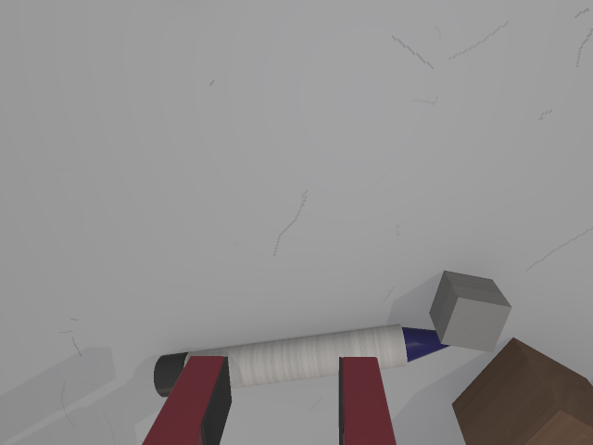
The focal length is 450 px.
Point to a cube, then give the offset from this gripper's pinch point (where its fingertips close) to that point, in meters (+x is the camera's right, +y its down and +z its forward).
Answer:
(535, 404), offset (0.092, 0.024, 0.035)

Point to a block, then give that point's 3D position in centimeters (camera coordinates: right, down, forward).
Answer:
[469,311], at (6.4, 3.3, 16.2)

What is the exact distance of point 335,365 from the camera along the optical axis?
7.06 inches

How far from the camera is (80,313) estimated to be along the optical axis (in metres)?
0.20

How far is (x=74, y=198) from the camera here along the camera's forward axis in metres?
0.18

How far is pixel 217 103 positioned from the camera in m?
0.16

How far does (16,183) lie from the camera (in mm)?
176

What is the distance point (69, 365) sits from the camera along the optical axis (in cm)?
20.7

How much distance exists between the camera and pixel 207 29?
5.96 inches

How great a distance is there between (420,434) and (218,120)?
0.17 meters

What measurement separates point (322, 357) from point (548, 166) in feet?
0.37

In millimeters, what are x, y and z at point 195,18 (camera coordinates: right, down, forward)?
(-33, -67, 150)

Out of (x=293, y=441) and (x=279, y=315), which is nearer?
(x=279, y=315)

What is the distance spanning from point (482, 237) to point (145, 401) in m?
0.17

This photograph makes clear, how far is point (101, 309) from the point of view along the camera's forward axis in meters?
0.20

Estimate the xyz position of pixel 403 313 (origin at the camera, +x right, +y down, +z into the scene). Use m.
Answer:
(0.046, 0.039, 0.189)

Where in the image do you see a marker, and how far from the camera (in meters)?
[306, 355], 0.181 meters

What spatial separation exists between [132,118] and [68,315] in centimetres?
9.1

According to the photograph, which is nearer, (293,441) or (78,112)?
(78,112)
